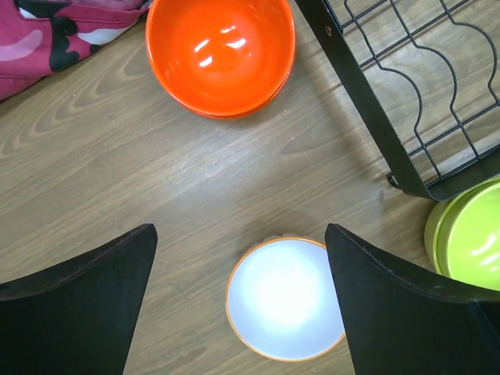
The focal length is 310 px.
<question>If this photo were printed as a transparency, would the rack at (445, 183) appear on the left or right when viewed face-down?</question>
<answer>Left.</answer>
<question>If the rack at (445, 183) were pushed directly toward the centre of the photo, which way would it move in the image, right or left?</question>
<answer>Left.</answer>
